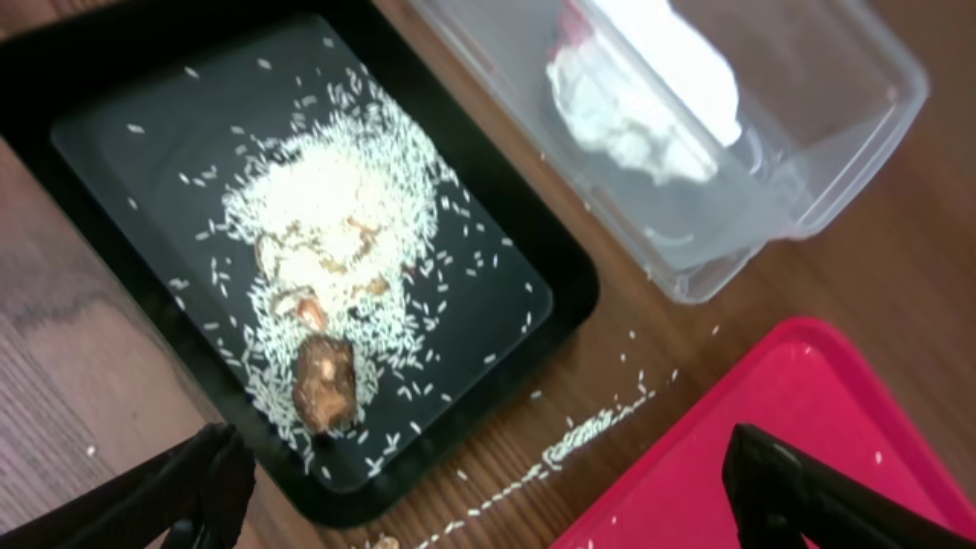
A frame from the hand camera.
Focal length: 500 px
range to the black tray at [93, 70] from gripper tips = 0.290m.
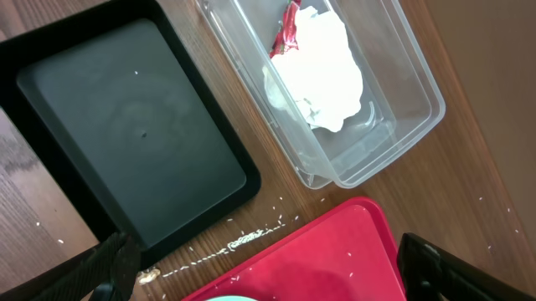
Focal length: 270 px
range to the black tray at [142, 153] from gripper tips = 0.283m.
